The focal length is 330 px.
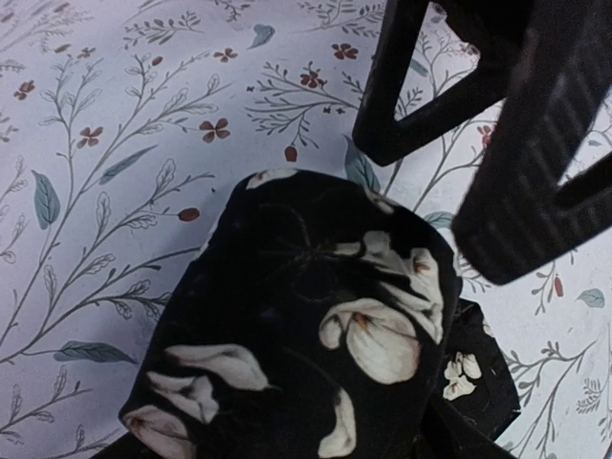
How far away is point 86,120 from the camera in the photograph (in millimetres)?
132

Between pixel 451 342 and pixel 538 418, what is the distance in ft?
0.23

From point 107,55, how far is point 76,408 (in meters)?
0.18

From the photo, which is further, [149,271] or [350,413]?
[149,271]

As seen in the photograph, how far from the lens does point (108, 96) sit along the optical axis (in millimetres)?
139

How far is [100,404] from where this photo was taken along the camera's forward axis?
0.09 metres

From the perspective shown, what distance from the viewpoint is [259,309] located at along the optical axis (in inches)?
2.12

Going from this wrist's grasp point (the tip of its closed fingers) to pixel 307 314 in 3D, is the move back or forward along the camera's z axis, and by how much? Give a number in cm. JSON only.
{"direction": "back", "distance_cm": 4.0}

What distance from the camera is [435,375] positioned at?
2.38 inches

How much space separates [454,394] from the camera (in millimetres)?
95

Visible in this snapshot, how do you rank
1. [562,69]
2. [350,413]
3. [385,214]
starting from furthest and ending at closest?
[385,214] → [350,413] → [562,69]

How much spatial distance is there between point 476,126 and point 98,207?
194mm

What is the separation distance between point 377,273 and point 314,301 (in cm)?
1.4

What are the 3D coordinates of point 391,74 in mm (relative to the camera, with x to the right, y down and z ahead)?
(26, -45, 88)

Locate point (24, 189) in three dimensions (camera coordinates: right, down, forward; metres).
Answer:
(-0.130, -0.016, 0.113)

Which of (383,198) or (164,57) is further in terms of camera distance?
(164,57)

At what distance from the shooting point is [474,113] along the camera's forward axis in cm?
9.6

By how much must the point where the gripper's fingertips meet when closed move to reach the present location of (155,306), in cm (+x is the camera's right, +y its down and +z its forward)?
(-5.2, -2.3, 1.1)

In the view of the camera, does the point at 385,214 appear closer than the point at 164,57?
Yes

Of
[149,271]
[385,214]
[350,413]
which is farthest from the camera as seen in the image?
[149,271]

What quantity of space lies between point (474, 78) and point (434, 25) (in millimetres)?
155

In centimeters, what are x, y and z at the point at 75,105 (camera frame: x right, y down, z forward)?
(-12.0, -6.2, 13.5)

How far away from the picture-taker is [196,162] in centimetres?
12.9

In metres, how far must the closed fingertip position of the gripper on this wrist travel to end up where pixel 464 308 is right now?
0.07

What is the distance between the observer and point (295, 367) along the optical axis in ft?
0.16

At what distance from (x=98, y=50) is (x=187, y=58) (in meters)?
0.06

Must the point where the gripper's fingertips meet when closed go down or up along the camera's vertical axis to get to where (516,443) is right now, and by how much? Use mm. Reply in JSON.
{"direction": "down", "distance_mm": 41}
